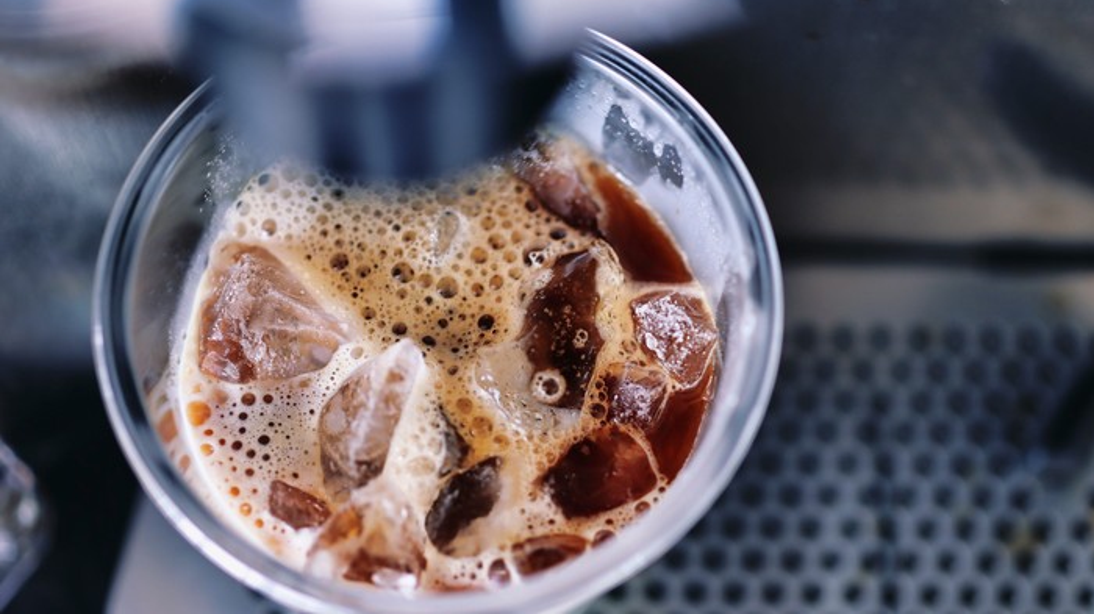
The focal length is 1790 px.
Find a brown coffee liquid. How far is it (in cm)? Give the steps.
Location: (438, 369)
Endpoints: (152, 406), (715, 336)
Span in the image = √((715 - 152)² + (406 - 336)²) = 567 px
Real span ≈ 7.1 cm
Distance = focal length · real span / span in the image = 1790 · 7.1 / 567 = 22.4 cm
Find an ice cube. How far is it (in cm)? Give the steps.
Location: (366, 417)
Endpoints: (328, 491), (405, 339)
Span in the image = √((405 - 328)² + (491 - 339)²) = 170 px
Real span ≈ 2.1 cm
Distance = focal length · real span / span in the image = 1790 · 2.1 / 170 = 22.1 cm
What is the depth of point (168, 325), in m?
0.22
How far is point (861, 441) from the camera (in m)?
0.25
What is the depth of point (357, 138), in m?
0.23
